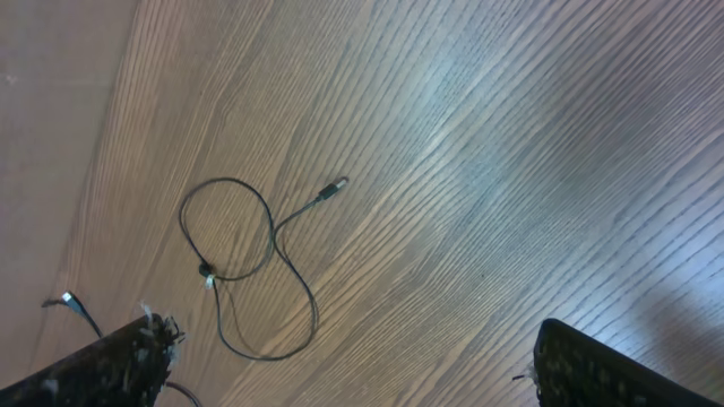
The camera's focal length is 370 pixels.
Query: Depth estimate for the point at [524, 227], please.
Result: I'd say 34.0cm.
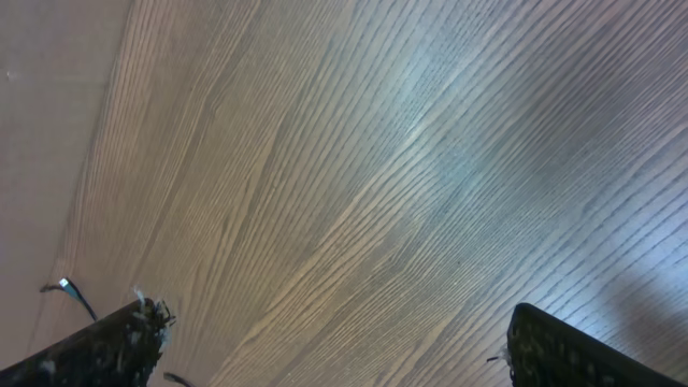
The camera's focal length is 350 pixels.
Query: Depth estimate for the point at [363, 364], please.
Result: I'd say 44.8cm.
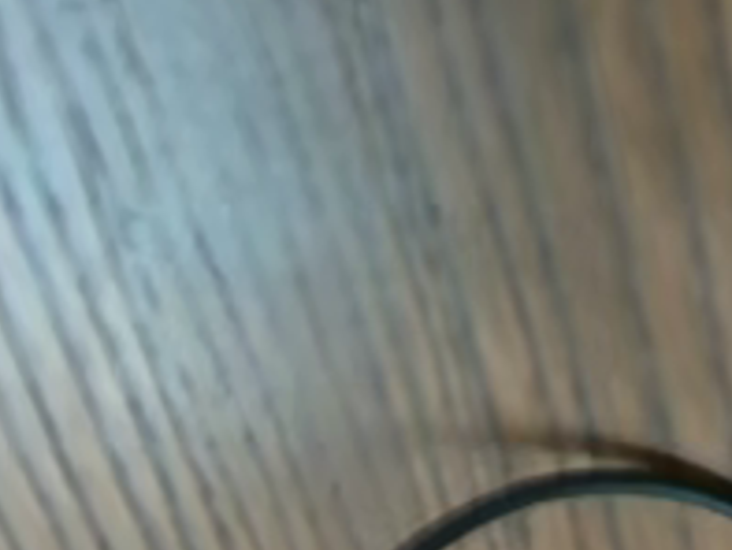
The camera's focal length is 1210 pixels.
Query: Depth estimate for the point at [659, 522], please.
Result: I'd say 15.0cm.
